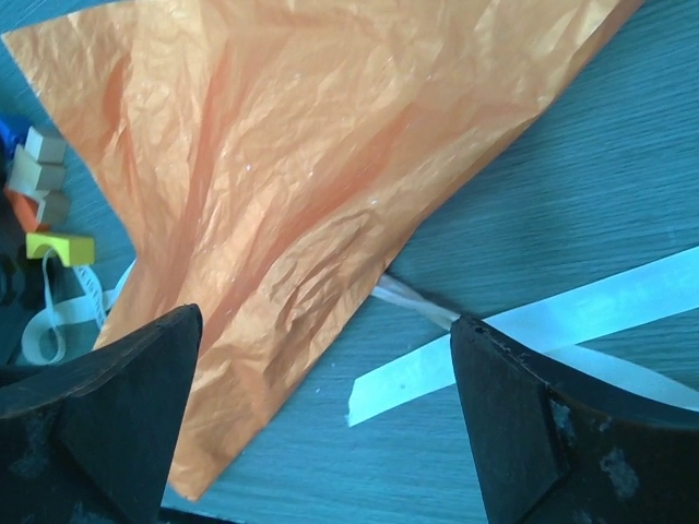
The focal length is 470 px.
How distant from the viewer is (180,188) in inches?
11.64

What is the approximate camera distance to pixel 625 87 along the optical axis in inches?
8.57

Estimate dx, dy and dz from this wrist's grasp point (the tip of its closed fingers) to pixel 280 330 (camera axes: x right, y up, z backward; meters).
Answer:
(-0.029, -0.019, -0.102)

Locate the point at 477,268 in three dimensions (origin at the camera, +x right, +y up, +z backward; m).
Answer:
(0.069, -0.003, -0.258)

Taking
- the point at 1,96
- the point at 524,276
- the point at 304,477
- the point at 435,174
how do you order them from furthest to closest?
the point at 1,96 → the point at 304,477 → the point at 524,276 → the point at 435,174

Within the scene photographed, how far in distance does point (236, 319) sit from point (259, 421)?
0.104m

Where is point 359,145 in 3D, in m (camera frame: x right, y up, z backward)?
(0.005, 0.055, -0.224)

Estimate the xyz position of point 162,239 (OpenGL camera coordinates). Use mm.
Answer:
(-127, 15, -315)

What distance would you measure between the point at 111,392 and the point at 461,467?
0.767 ft

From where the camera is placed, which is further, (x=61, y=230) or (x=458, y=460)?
(x=61, y=230)

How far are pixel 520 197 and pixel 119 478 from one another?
0.709ft

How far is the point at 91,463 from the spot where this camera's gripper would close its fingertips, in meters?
0.080

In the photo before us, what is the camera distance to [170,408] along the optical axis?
122 millimetres

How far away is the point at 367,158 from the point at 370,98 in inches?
1.07

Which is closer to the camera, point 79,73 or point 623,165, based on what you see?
point 623,165

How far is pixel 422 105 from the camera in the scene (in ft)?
0.685

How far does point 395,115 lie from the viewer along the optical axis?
0.214 metres

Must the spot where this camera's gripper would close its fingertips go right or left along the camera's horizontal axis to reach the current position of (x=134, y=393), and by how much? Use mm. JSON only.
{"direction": "left", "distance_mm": 37}

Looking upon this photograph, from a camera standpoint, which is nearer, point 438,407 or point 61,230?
point 438,407

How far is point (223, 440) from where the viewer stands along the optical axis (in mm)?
327

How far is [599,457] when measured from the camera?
0.068 meters

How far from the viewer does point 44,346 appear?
1.582 ft

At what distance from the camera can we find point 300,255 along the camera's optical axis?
0.770 feet

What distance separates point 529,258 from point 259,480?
256mm

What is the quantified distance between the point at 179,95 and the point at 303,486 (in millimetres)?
273

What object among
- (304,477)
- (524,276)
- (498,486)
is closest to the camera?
(498,486)

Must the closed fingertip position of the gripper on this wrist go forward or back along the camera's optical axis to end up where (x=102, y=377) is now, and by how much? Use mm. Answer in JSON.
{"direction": "back", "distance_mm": 64}
